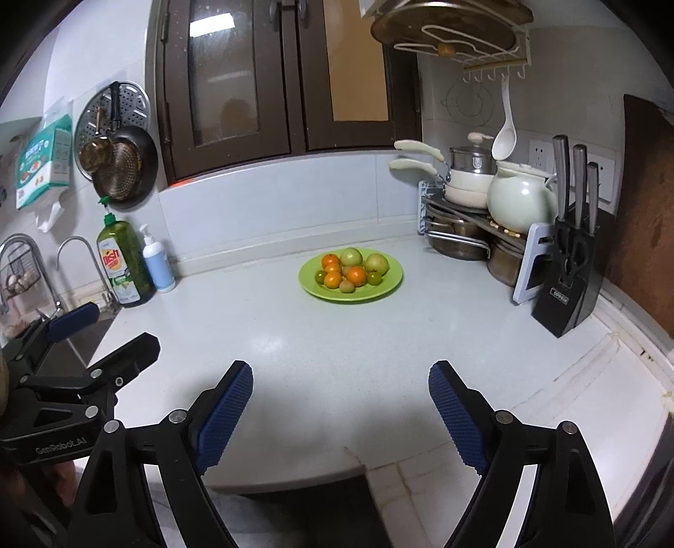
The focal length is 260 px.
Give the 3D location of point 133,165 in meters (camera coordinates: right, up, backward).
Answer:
(-0.504, 0.301, -0.425)

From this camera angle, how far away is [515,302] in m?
0.447

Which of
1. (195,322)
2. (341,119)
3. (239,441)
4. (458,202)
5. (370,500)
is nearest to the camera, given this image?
(370,500)

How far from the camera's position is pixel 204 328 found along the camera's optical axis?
0.449m

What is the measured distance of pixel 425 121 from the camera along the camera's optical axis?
2.093 feet

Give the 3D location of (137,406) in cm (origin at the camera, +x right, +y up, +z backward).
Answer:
(-32.2, -18.4, -28.4)

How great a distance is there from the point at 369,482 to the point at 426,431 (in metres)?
0.090

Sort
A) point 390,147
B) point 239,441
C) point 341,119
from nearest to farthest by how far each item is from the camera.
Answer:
point 239,441 → point 341,119 → point 390,147

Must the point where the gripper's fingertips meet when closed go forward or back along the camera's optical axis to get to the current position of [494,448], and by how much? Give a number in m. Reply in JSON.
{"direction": "back", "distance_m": 0.070}

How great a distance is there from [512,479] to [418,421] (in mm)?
256

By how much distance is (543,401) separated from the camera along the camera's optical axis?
0.832 feet

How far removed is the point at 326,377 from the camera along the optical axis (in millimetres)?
344

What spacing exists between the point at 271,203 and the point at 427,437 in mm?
614

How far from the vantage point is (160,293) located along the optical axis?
1.895 ft

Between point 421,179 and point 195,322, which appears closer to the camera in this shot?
point 195,322

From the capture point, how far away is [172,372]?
0.351 meters

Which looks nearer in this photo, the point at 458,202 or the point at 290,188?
the point at 458,202

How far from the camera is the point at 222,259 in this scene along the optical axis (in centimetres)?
65.5

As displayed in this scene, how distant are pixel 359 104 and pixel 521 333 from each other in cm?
70.5

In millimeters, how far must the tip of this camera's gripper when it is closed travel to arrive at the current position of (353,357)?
253

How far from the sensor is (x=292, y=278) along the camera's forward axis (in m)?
0.586

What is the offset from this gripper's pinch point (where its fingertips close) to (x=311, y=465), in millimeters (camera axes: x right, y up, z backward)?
(-33, -155, -106)

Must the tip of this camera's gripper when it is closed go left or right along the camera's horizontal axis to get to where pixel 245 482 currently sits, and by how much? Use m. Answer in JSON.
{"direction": "left", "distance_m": 0.105}

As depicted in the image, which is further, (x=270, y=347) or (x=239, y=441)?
(x=270, y=347)

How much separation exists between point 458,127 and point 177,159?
31.37 inches

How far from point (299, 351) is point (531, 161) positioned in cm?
69.5

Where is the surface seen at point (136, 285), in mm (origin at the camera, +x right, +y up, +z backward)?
(-521, 12, -512)
